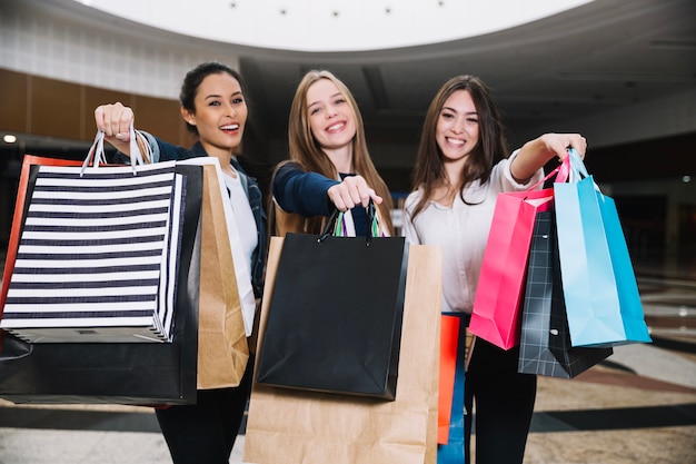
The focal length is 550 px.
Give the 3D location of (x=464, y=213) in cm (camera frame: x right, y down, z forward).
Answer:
(35, -6, 166)

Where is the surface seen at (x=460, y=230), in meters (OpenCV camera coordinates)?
(0.34, 0.00, 1.65)

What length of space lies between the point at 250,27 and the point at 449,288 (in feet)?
33.6

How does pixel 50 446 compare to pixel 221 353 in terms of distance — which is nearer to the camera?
pixel 221 353

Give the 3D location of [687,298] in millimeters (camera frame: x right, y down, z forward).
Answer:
(5253, 1032, 8508)

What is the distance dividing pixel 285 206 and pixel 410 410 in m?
0.62

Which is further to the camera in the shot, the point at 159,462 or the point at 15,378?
the point at 159,462

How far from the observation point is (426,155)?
179 centimetres

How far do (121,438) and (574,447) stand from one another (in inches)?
96.5

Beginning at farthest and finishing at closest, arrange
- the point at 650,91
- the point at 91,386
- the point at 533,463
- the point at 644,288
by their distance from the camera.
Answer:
the point at 650,91
the point at 644,288
the point at 533,463
the point at 91,386

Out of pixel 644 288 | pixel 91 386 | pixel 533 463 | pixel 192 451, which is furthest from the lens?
pixel 644 288

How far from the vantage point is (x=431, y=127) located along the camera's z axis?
1.76 metres

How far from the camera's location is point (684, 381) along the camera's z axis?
4.20 metres

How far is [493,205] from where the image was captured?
166cm

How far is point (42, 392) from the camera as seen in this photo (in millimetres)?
1121

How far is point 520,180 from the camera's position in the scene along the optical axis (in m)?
1.54

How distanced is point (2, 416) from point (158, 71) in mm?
9272

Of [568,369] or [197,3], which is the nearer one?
[568,369]

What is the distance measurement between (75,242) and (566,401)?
11.5 feet

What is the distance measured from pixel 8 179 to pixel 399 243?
10514mm

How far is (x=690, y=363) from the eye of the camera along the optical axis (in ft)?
15.5

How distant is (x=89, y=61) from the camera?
10.4 m

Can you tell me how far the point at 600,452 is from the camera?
2859 mm
